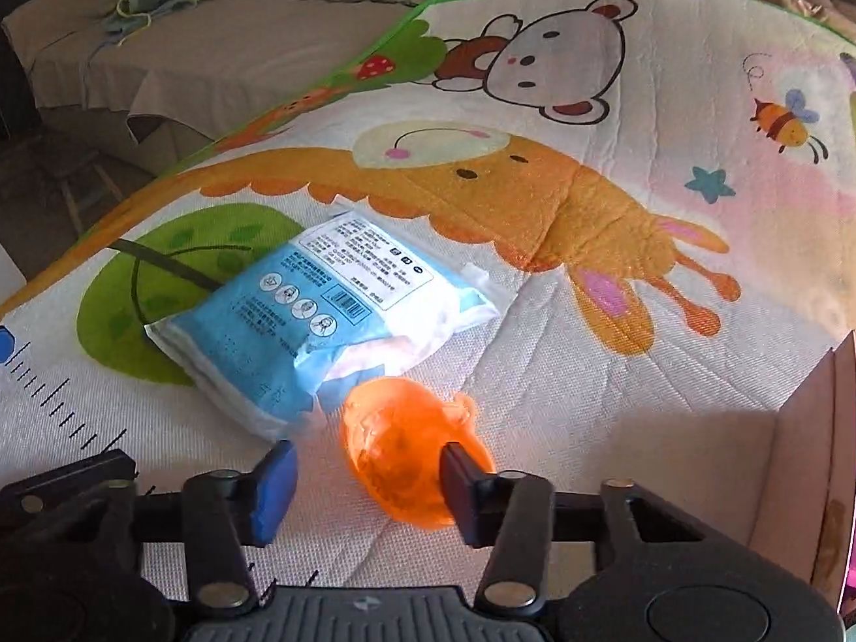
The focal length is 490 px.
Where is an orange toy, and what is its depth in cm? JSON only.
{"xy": [397, 430], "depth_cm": 15.9}
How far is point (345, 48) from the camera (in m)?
0.765
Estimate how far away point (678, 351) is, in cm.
21.4
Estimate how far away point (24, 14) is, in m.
1.266
